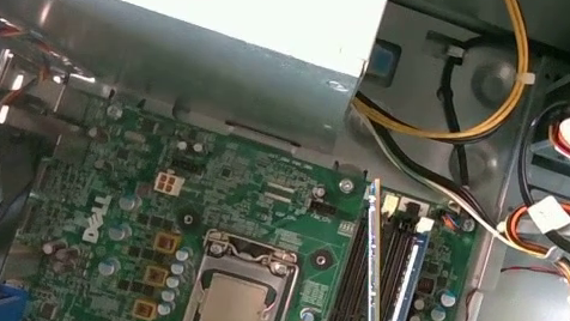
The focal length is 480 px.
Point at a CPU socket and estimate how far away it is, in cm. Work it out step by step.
Location: (240, 303)
Edges: (192, 294), (283, 320)
Size in pixels = √((283 - 192)² + (320 - 294)²) = 95 px
Real size ≈ 5.0 cm
Distance = focal length · real size / size in pixels = 480 · 5.0 / 95 = 25.3 cm
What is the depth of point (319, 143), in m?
0.246
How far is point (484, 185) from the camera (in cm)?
28.6
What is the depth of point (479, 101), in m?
0.288
